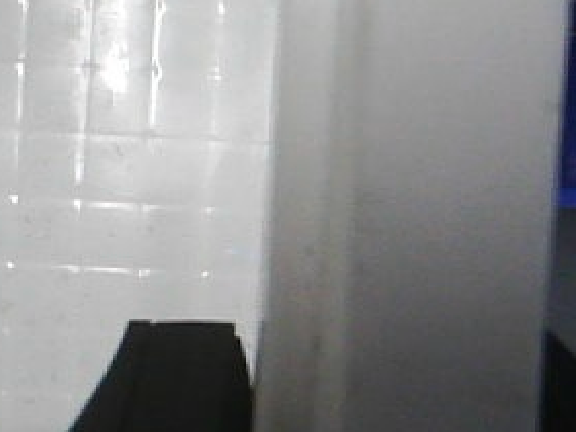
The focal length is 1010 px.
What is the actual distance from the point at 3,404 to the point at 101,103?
89mm

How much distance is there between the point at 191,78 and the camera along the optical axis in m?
0.28

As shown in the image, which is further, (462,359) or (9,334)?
(9,334)

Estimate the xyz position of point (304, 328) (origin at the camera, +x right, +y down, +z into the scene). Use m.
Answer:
(0.001, 0.008, 0.077)

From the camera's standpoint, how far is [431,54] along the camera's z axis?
2.80 inches

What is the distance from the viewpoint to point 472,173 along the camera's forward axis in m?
0.07

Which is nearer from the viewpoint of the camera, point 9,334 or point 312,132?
point 312,132

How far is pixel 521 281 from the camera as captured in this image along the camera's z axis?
0.236 ft

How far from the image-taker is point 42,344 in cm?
29.3

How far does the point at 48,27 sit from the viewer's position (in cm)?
28.2

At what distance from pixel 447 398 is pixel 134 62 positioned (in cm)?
22.4

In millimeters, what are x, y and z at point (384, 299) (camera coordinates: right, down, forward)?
(7, 6, 71)

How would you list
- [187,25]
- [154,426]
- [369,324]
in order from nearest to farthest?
1. [369,324]
2. [154,426]
3. [187,25]

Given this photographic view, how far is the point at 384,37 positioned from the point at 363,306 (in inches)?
0.75

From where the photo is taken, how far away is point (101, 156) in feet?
0.94

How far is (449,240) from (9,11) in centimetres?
23.6

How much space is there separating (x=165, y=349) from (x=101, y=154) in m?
0.19

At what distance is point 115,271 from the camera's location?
0.955 ft

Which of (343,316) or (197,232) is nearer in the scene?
(343,316)

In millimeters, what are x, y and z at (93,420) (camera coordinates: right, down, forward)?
(-18, 18, 96)

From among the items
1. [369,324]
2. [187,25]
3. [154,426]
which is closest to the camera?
[369,324]

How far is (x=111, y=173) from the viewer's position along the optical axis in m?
0.29
